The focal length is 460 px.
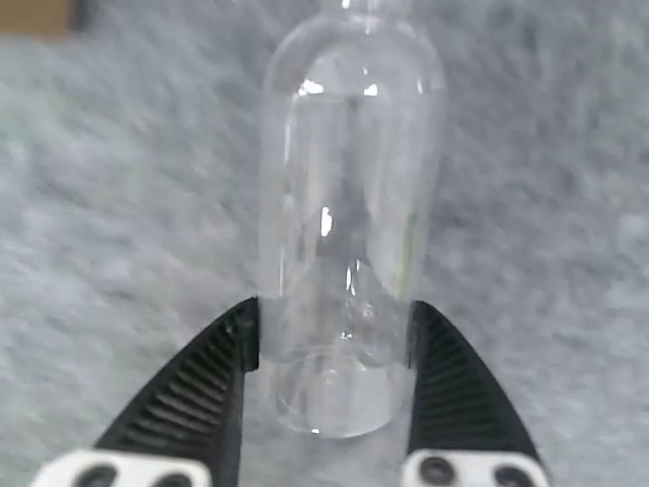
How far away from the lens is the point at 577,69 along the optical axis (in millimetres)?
121

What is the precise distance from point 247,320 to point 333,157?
0.047m

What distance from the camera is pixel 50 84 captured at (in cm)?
11.8

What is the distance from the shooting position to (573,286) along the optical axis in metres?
0.141

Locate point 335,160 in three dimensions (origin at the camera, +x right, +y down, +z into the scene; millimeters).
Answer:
(0, -21, 112)

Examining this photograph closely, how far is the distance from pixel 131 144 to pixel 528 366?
139mm

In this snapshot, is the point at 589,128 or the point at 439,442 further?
the point at 589,128

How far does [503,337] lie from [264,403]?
0.081 m

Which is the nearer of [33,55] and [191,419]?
[191,419]

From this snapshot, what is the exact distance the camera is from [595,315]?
0.145 meters

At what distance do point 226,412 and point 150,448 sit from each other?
16 mm

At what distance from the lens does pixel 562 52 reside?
11.9 centimetres

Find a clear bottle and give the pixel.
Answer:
(350, 183)

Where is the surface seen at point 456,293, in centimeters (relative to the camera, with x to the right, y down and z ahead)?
(3.8, 1.5, 14.1)

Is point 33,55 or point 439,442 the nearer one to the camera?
point 439,442

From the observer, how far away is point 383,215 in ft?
0.391

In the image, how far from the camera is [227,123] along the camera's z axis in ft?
0.399

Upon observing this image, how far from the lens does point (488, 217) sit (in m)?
0.133
